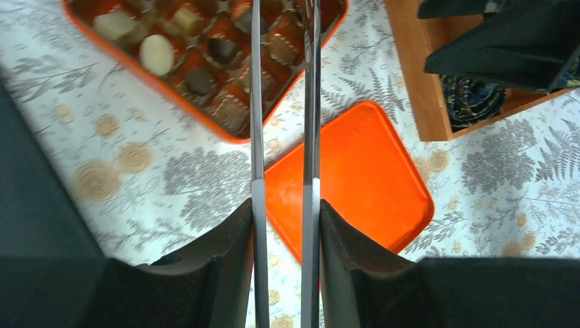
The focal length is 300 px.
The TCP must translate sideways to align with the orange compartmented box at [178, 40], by 101mm to the left.
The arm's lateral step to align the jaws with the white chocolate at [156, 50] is 119mm to the left.
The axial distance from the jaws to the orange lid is 134mm.
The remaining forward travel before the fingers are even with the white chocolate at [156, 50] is 166mm.
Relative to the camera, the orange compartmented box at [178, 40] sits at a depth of 266mm.
